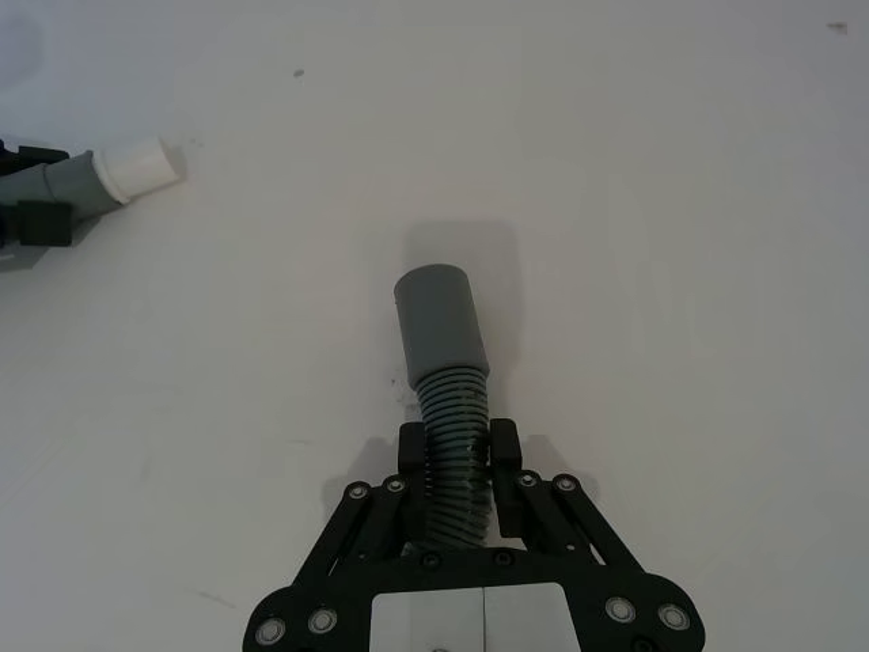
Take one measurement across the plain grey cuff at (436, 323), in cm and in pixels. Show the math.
Real size ~ 2.5 cm
Opposite edges: (400, 330), (475, 317)
Apparent size = sqrt((475 - 400)**2 + (330 - 317)**2) = 76 px
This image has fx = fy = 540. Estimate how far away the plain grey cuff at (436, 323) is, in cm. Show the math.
Distance from the camera = focal length * real size / apparent size = 540 * 2.5 / 76 = 17.8 cm
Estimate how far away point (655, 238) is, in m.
0.204
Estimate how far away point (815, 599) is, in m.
0.150
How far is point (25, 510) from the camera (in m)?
0.181
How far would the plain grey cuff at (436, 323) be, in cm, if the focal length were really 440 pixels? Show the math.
Distance from the camera = focal length * real size / apparent size = 440 * 2.5 / 76 = 14.5 cm
